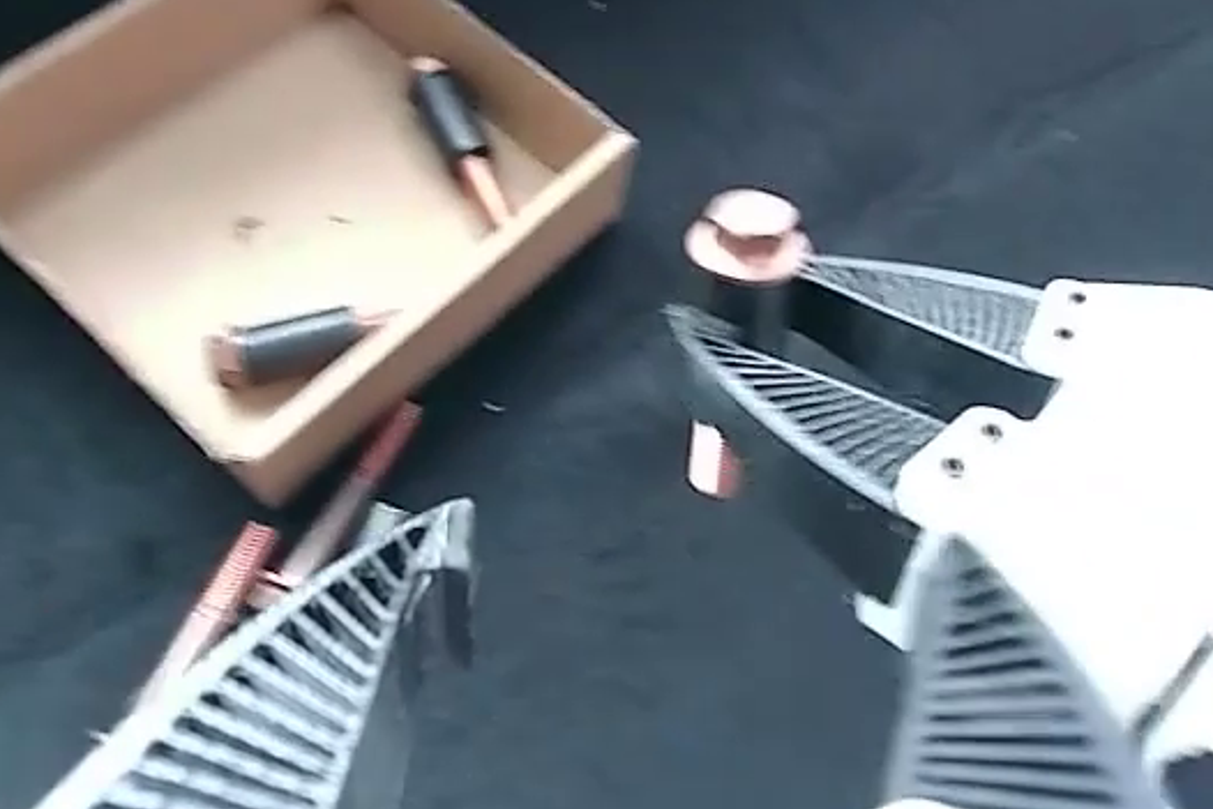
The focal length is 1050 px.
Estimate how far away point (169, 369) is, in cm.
30.9
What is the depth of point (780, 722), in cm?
28.4
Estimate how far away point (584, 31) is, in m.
0.40
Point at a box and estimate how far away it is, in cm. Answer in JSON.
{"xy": [19, 176], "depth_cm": 33.3}
